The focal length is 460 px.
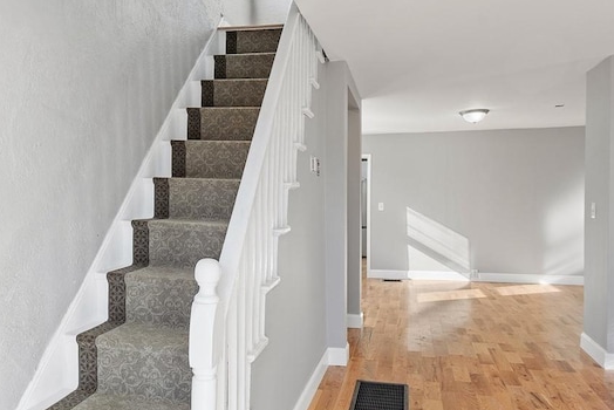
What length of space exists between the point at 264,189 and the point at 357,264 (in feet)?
8.58

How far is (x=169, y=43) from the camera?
9.29ft

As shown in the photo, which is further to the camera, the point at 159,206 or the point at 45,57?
the point at 159,206

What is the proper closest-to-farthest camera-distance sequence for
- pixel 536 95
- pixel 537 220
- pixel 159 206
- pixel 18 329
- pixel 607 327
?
pixel 18 329
pixel 159 206
pixel 607 327
pixel 536 95
pixel 537 220

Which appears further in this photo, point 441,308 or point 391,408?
point 441,308

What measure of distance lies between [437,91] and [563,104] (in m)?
1.58

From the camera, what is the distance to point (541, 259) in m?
6.72

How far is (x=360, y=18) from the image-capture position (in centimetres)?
262

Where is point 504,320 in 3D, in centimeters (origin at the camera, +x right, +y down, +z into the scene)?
(202, 118, 474)

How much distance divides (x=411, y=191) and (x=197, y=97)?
4704 mm

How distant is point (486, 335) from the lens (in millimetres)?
4202

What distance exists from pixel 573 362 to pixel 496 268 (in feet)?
11.4

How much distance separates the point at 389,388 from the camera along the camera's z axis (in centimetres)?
300

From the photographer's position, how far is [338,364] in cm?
341

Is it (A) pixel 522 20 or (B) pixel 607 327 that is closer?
(A) pixel 522 20

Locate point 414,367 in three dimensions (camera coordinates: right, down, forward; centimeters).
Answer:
(79, 119, 338)

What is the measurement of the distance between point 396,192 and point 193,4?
472cm

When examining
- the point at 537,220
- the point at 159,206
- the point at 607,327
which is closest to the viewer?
the point at 159,206

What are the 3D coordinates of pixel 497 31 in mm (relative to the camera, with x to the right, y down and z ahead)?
(1158, -1059, 2828)

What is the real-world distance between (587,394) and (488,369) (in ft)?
2.04

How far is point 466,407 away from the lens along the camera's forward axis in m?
2.73

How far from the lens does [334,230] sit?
3427mm

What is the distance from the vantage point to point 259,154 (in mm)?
1798
